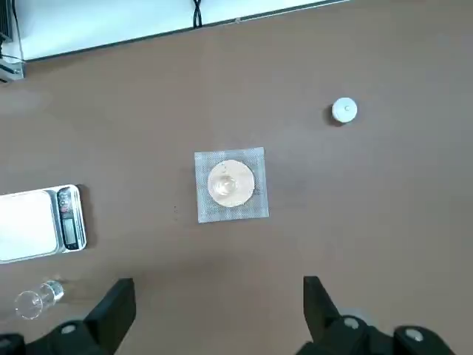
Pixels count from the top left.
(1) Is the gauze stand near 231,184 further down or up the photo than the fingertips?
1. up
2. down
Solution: 1
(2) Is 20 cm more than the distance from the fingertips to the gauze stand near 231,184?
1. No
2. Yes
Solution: 1
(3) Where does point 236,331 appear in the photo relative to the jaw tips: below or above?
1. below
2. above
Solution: 1
